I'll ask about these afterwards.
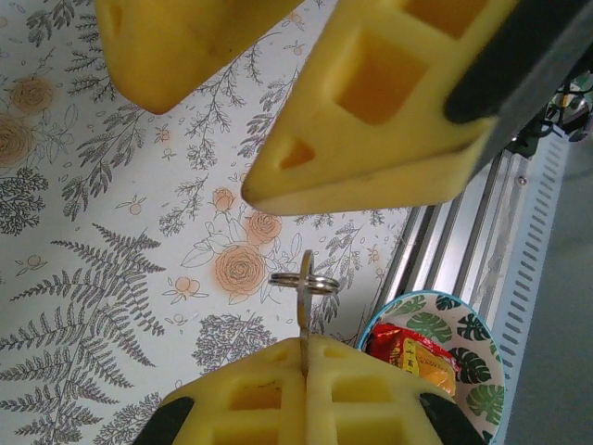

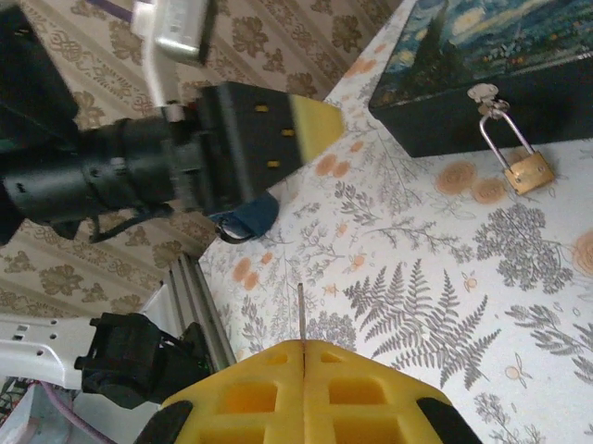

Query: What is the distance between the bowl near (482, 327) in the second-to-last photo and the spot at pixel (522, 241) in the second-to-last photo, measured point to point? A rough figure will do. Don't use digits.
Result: one hundred forty-five millimetres
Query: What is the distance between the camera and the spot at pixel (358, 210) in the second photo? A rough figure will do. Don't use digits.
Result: four hundred thirty-eight millimetres
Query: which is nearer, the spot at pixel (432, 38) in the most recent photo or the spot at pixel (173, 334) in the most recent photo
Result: the spot at pixel (432, 38) in the most recent photo
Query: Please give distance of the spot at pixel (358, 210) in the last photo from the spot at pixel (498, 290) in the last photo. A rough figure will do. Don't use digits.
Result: one hundred ninety-three millimetres
